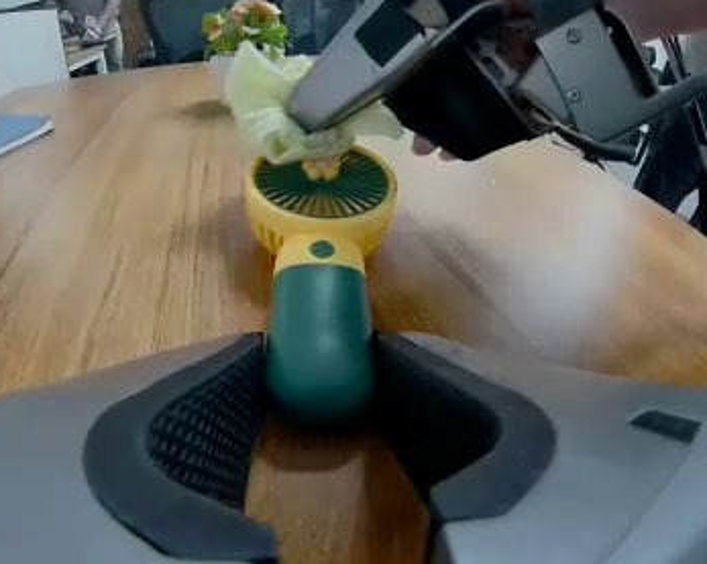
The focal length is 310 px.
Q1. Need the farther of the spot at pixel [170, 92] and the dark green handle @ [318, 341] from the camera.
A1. spot at pixel [170, 92]

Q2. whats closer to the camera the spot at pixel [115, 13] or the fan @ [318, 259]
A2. fan @ [318, 259]

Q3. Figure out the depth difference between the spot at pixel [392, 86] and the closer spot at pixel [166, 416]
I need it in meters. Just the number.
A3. 0.05

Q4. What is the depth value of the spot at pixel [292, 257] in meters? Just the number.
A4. 0.11

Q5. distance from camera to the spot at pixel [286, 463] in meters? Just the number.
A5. 0.10

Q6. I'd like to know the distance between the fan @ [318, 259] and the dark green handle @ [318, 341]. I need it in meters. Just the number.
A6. 0.03

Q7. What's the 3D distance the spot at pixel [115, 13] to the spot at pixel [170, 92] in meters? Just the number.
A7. 2.07

